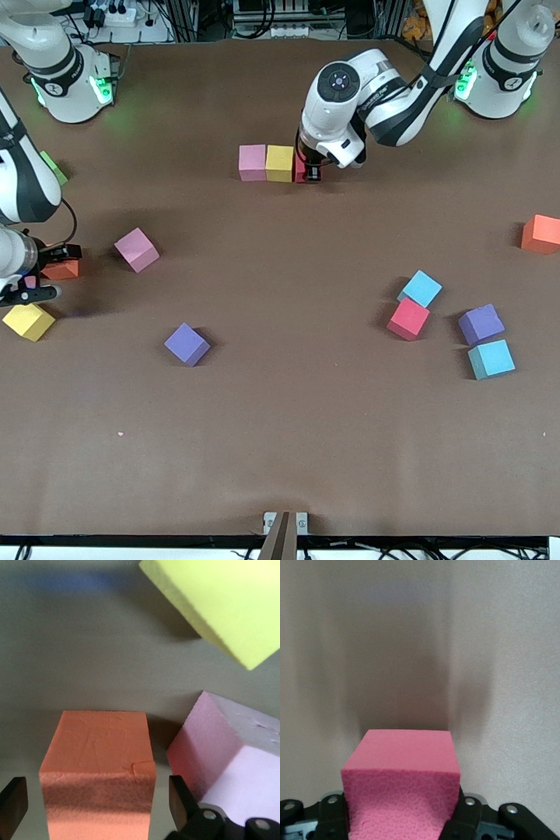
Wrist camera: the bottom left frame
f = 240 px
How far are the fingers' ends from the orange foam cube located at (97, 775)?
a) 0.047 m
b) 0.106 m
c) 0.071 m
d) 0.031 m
a)
